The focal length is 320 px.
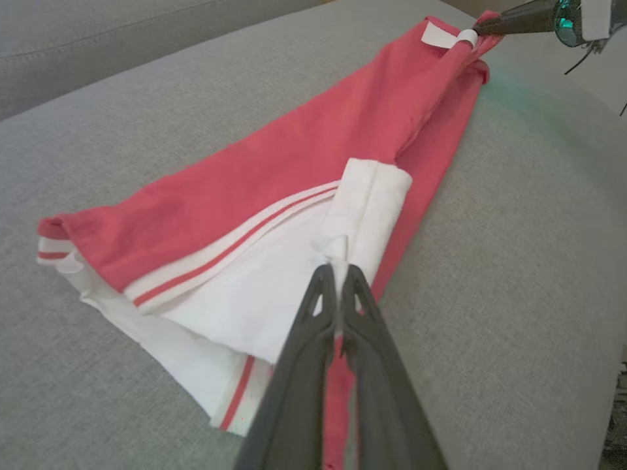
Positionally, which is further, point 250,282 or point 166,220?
point 166,220

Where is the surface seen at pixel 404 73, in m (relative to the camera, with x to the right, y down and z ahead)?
(0.087, -0.154, 0.303)

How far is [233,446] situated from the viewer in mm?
145

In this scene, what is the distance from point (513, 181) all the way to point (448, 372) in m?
0.196

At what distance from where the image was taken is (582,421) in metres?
0.190

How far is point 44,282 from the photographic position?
17.5cm

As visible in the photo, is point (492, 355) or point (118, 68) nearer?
point (492, 355)

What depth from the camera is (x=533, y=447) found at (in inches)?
6.83

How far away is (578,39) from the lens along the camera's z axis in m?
0.259

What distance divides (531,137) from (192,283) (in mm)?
363

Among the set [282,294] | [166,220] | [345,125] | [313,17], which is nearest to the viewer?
[282,294]

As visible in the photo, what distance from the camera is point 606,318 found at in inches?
9.38

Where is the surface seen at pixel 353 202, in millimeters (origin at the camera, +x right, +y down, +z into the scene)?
(19, -15, 148)

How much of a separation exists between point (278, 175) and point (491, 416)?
7.88 inches

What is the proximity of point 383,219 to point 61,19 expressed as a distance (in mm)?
451

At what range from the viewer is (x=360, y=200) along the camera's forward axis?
0.148 meters

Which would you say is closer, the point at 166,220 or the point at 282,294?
the point at 282,294

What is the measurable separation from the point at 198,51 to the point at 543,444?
427mm

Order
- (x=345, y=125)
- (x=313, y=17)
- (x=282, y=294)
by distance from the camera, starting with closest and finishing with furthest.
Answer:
(x=282, y=294) < (x=345, y=125) < (x=313, y=17)

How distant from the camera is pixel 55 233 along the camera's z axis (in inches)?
6.64

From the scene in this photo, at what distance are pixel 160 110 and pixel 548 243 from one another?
1.105 ft

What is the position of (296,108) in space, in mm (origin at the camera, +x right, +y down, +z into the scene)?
(-13, -99, 255)

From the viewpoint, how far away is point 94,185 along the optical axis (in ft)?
0.700
